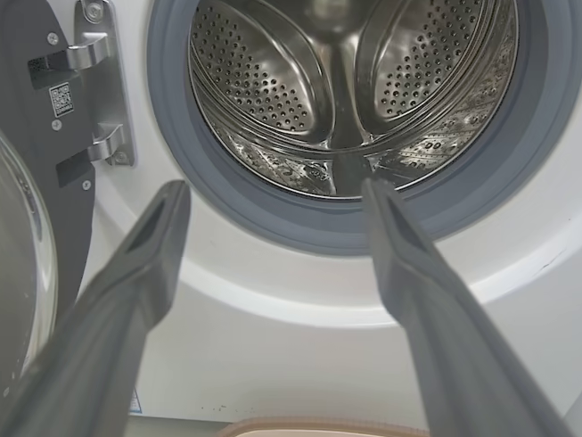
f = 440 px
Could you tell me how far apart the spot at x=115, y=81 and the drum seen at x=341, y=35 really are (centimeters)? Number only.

45.0

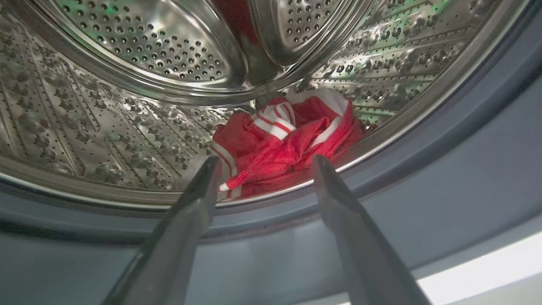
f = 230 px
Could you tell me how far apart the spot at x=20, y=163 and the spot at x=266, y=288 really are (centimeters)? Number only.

18.0

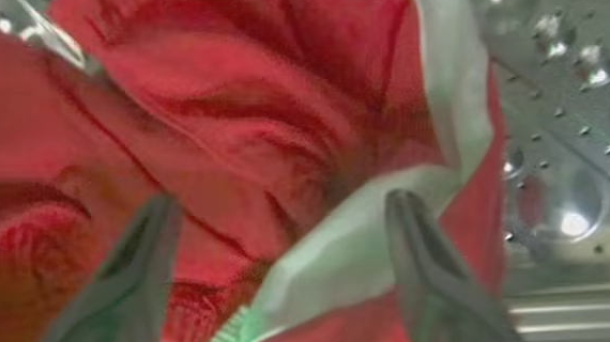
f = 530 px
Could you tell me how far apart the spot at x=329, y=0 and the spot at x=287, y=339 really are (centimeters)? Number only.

11.7

